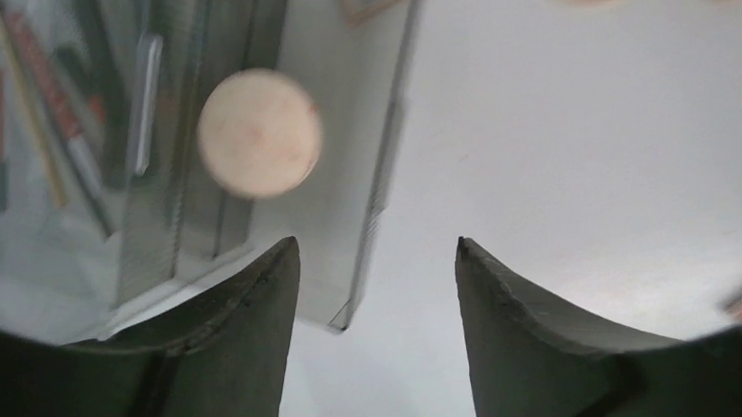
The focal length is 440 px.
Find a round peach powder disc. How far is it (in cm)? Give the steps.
Position in the image: (260, 126)
Endpoints: (260, 70), (260, 197)
Span in pixels = 197 - 70 = 127 px
Physical span ≈ 8.9 cm
Depth = focal length × physical span / span in pixels = 440 × 8.9 / 127 = 30.8 cm
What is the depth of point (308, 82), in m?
0.375
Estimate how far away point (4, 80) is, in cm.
29.9
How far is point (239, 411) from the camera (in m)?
0.085
